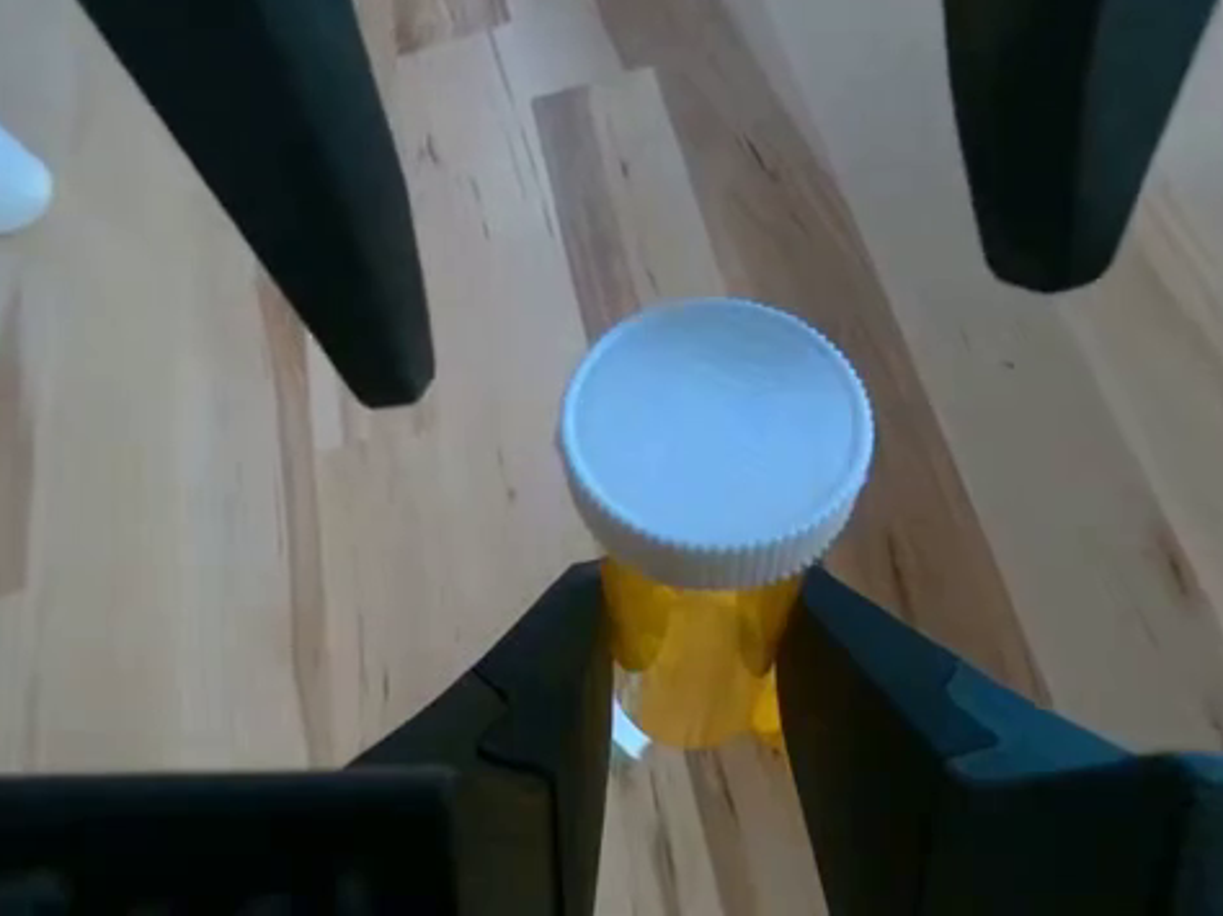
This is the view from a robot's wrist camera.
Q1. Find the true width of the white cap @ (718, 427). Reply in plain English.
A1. Somewhere near 25 millimeters.

